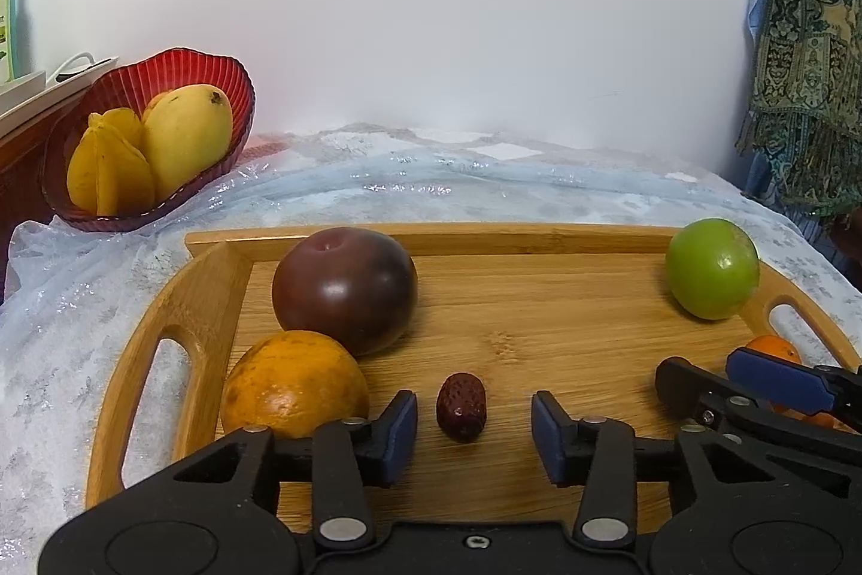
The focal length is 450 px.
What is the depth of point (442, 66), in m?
0.521
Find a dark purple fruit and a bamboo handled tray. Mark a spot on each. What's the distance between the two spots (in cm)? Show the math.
Dark purple fruit: at (460, 405), depth ≈ 16.4 cm
Bamboo handled tray: at (567, 310), depth ≈ 23.8 cm
Gap across the image ≈ 6.4 cm
Depth gap = 23.8 - 16.4 = 7.4 cm
Distance = √(gap across the image² + depth gap²) = √(6.4² + 7.4²) = 9.8 cm
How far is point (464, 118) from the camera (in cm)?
57.1
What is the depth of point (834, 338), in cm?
20.3
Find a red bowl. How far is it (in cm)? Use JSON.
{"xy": [131, 85], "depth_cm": 31.8}
